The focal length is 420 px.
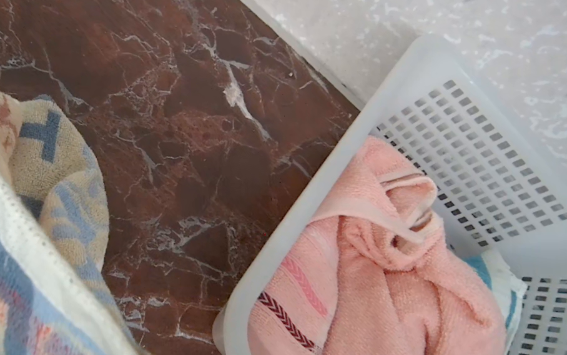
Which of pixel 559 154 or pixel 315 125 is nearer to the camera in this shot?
pixel 315 125

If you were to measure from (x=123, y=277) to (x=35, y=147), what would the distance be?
0.118 metres

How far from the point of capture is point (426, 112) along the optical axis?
18.81 inches

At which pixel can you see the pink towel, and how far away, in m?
(387, 315), 0.348 m

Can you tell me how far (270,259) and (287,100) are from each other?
23.2 centimetres

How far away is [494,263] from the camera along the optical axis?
455 millimetres

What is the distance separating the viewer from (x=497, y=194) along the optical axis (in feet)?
1.647

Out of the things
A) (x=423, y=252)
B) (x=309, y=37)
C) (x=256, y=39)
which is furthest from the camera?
(x=309, y=37)

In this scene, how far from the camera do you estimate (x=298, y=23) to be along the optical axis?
51.3cm

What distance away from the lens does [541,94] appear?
49.9cm

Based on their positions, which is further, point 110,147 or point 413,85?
point 413,85

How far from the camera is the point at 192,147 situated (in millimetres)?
377

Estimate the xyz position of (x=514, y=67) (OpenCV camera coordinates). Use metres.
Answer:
(0.202, -0.097, 0.487)

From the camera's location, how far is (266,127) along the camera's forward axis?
0.436 meters

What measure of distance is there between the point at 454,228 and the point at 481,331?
0.625 feet

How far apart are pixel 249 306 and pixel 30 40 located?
0.266 m

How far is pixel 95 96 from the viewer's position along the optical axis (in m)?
0.333

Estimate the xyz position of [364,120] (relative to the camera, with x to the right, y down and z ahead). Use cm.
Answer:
(5.4, -4.0, 35.1)

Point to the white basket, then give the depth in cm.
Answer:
(490,159), 48.6 cm
